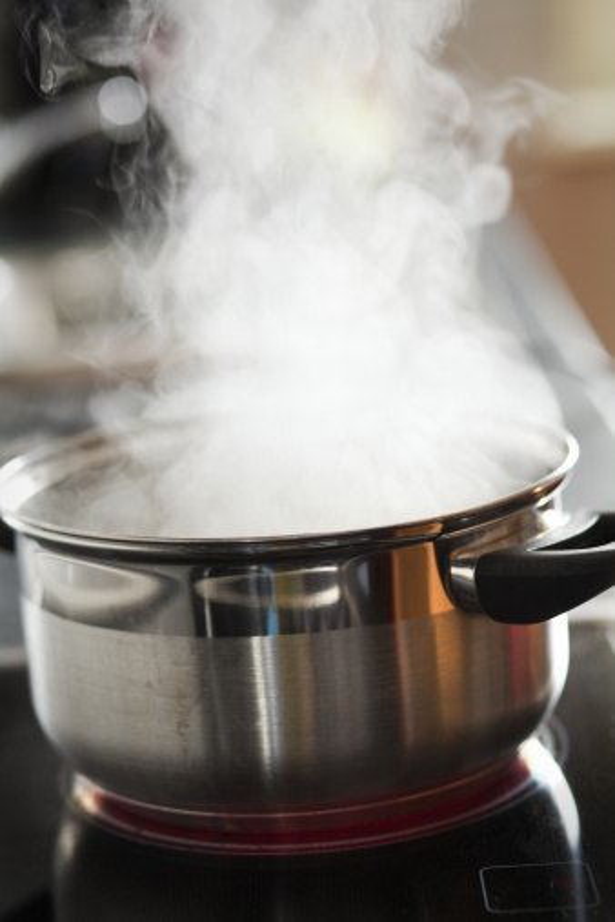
Q1. I want to know how far the pot body is from the camera. Use m. Leave out the unit.
A1. 0.598

Q2. Which is closest to the camera between the point at (x=95, y=440) and the point at (x=191, y=701)?
A2. point at (x=191, y=701)

Q3. Checking: how far is the glowing burner ring from my camera right now? Use m. Leave out the unit.
A3. 0.633

Q4. How much distance separates the camera from the point at (x=395, y=779)? Use m. Leave out the unit.
A4. 0.616

Q5. If I'm looking through this camera, how far away is the point at (x=286, y=610)? Use m. Leave out the unit.
A5. 0.593

Q6. What's the spatial distance between the glowing burner ring near (x=322, y=821) and the pot body near (x=281, y=673)? Use m. Leave out the unit.
A6. 0.072

Q7. Give me the direct distance from the point at (x=395, y=779) to the point at (x=191, y=701). Use m. Leave out the unit.
A7. 0.081

